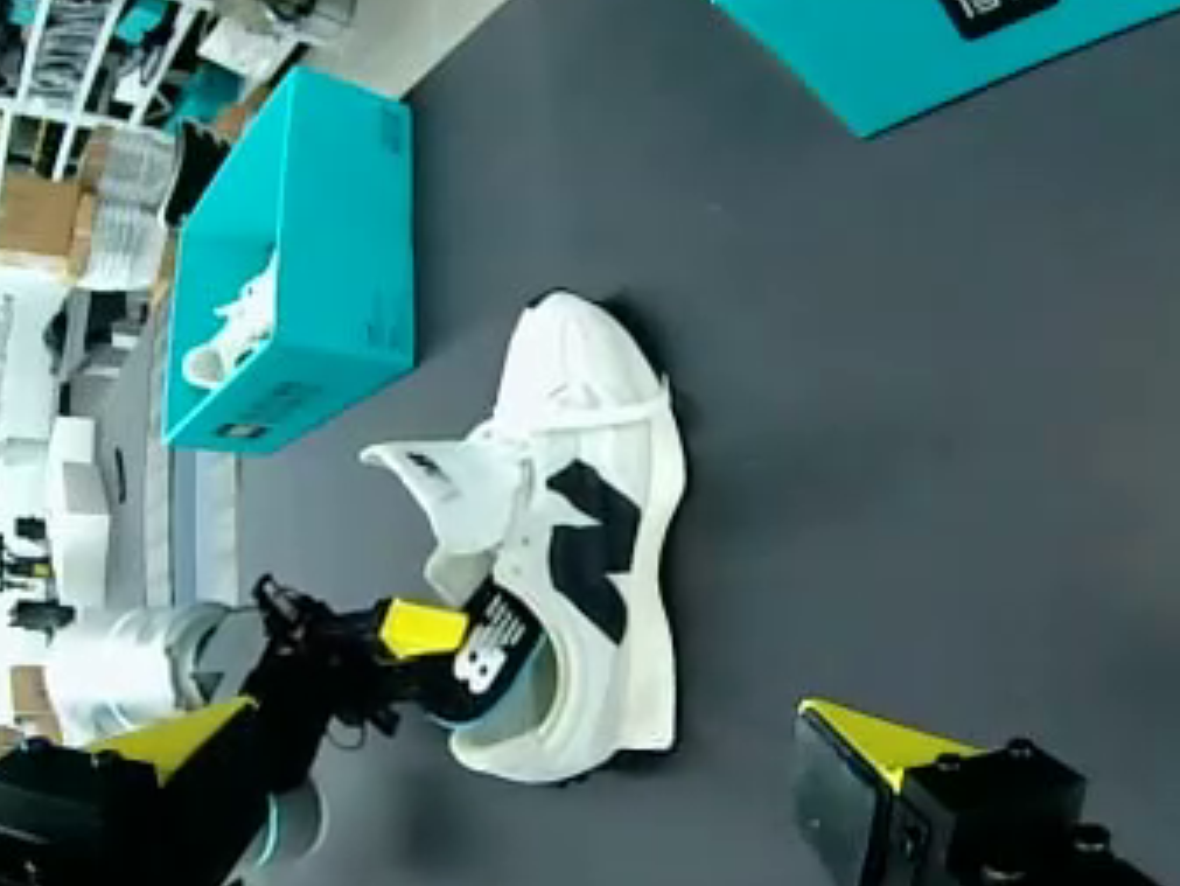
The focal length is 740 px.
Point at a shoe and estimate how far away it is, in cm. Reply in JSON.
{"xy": [547, 509], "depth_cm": 38.8}
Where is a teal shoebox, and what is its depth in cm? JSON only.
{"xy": [309, 197], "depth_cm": 60.3}
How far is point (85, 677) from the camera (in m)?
0.45
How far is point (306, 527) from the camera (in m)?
0.79
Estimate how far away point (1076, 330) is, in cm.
25.9
